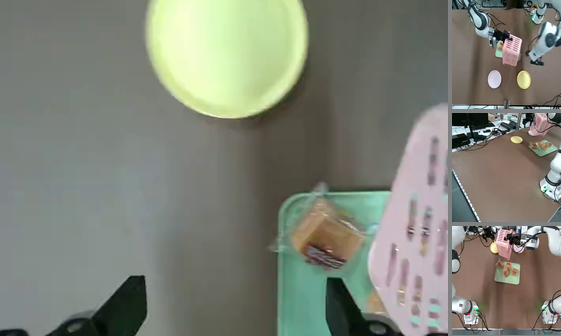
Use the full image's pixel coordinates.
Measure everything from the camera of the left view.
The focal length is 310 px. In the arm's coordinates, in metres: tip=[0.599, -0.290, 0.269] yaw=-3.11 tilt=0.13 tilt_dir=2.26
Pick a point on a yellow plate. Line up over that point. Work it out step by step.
Yellow plate: at (226, 47)
Going straight down, the gripper lands at: (235, 175)
Gap right in the picture ≈ -0.006 m
Gap up in the picture ≈ 0.162 m
Picture right, in the arm's axes = (cos(yaw), sin(yaw)) = (cos(-3.11), sin(-3.11)) = (-1.000, -0.032)
Picture up, in the arm's axes = (-sin(yaw), cos(yaw)) = (0.032, -1.000)
Move = gap right · picture right + gap up · picture up = -0.006 · (-1.000, -0.032) + 0.162 · (0.032, -1.000) = (0.011, -0.162) m
New position = tip + move = (0.599, -0.290) + (0.011, -0.162) = (0.610, -0.452) m
Distance to move = √(0.011² + (-0.162)²) = 0.162 m
Lined up to begin with (within 0.02 m)? 0.162 ≥ 0.02, so no
